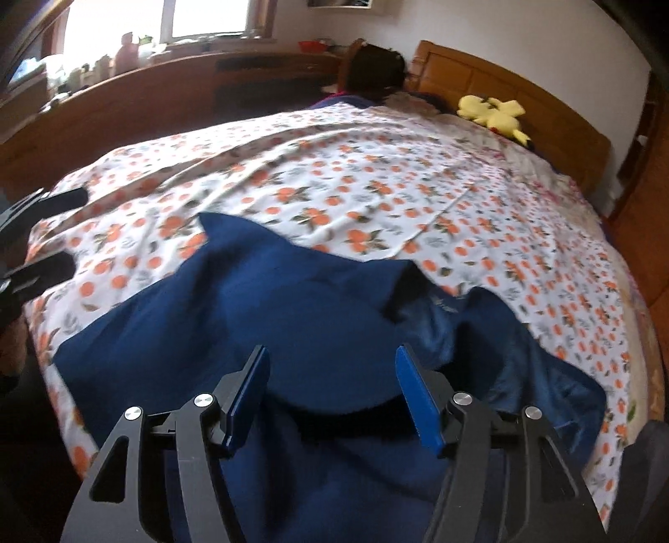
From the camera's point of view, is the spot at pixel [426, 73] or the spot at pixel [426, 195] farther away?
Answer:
the spot at pixel [426, 73]
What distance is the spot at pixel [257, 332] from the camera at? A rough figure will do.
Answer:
around 18 cm
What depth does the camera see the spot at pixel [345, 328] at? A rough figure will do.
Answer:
around 18 cm
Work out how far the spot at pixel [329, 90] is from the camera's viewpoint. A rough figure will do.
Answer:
around 127 cm
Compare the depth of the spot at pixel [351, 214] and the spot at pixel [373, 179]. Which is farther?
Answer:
the spot at pixel [373, 179]
